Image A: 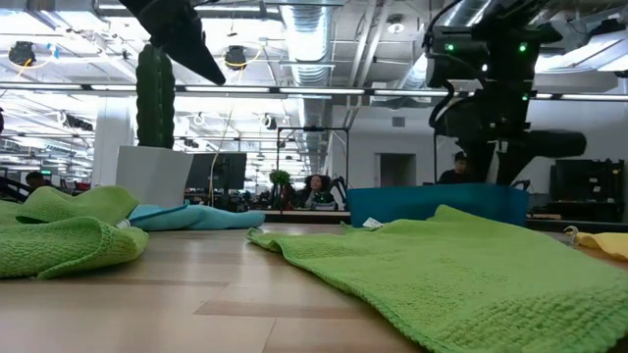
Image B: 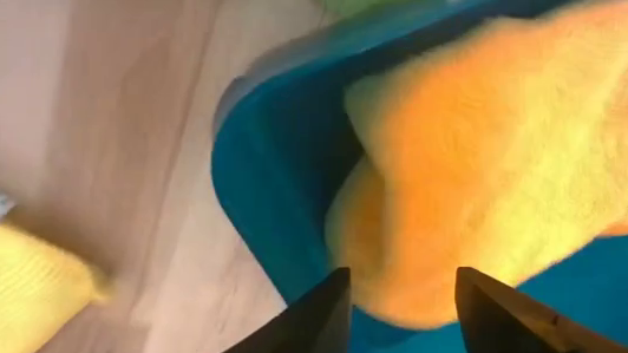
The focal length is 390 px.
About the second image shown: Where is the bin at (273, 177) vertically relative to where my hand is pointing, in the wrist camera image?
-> up 0.7 inches
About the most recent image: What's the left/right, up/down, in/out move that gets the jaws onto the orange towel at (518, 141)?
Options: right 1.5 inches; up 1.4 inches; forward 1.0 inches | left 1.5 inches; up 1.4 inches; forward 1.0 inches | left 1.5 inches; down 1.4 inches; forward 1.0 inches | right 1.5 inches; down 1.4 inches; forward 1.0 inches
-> right 1.5 inches; up 1.4 inches; forward 1.0 inches
